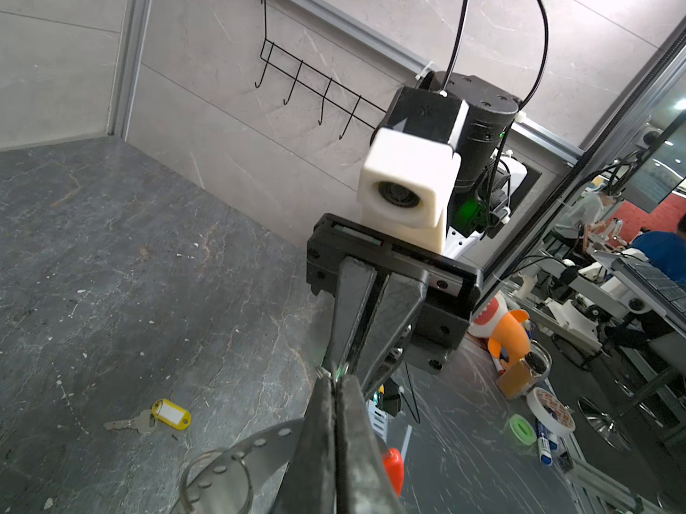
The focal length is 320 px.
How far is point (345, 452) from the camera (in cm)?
6.6
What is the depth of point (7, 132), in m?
0.62
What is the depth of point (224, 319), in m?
0.53
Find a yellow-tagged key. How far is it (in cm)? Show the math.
Location: (166, 411)
Endpoints: (153, 404), (189, 424)
Apparent size = sqrt((189 - 153)^2 + (424 - 404)^2) = 41 px
Real size: about 4.9 cm
Distance from the camera = focal length * real size / apparent size = 320 * 4.9 / 41 = 38.2 cm
